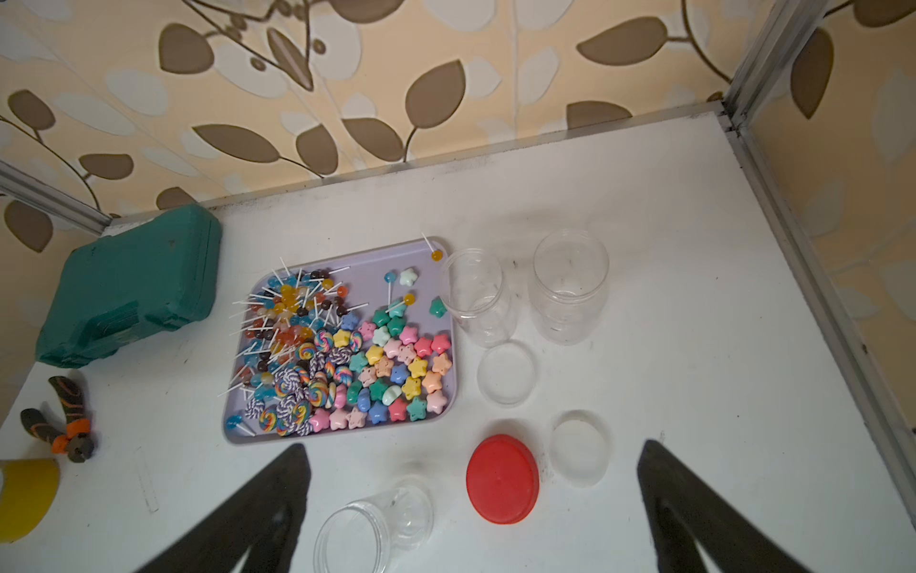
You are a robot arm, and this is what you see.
How far is the red lid in front of your fingers, counting only the direction they point? In cm, please.
=> 13.0 centimetres.
Relative to the hand, does the red lid fall on the left or right?
=> Right.
Would you say the end effector should go up or down, in its camera view, to point directly at the red lid?
=> Down.
